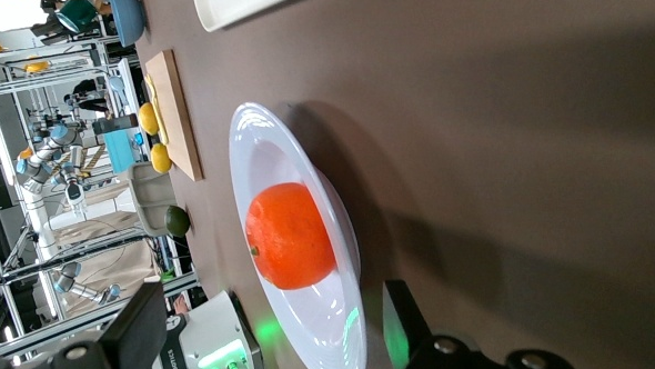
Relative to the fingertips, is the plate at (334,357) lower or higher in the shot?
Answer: lower
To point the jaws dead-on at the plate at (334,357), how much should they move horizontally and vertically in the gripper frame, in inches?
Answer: 1.4 right, then 4.4 down
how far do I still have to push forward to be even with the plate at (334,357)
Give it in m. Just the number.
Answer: 0.126
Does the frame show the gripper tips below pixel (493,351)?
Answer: no
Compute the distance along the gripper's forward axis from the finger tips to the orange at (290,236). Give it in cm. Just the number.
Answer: 10.8
